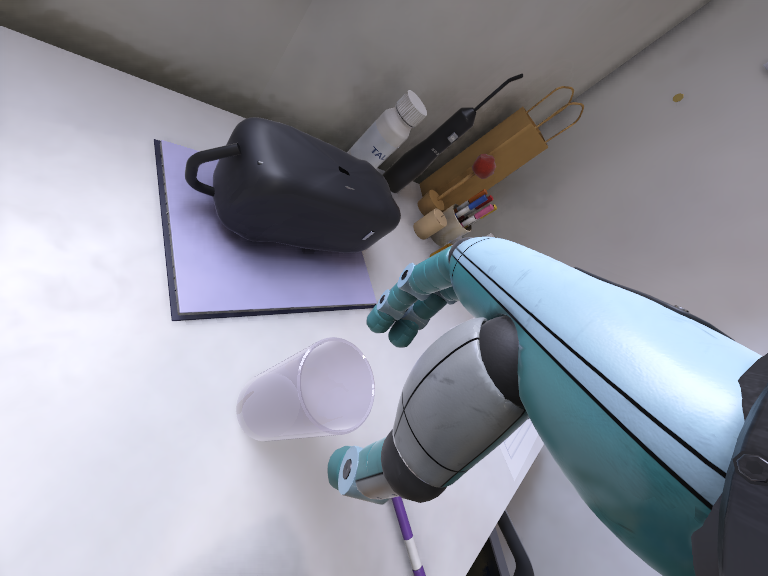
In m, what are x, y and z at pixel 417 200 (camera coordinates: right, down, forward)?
(0.081, -0.212, 0.725)

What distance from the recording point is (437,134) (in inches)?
21.93

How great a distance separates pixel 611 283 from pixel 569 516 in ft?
3.132

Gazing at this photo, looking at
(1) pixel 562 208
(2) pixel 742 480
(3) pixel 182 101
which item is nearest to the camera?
(2) pixel 742 480

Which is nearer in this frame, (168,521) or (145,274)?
(168,521)

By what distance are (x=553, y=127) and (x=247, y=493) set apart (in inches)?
35.78

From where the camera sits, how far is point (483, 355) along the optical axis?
3.33 inches

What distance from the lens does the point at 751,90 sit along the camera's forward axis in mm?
525

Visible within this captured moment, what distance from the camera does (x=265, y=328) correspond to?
1.091 ft

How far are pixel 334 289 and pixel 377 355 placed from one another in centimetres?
11.4

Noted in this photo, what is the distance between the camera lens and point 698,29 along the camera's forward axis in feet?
1.850

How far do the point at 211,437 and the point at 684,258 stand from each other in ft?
2.734

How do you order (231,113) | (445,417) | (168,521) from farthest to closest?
(231,113) > (168,521) > (445,417)

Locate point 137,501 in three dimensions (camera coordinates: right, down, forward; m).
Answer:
(-0.177, 0.154, 0.215)

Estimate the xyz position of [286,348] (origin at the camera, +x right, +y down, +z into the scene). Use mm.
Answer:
(-111, 69, 341)

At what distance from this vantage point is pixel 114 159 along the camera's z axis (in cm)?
29.3

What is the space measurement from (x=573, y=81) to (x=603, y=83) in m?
0.083

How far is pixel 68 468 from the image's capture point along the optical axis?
200 millimetres

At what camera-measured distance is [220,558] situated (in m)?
0.234

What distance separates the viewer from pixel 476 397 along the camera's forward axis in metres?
0.082

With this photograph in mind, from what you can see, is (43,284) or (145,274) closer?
(43,284)

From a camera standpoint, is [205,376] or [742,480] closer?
[742,480]

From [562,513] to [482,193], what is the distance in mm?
813
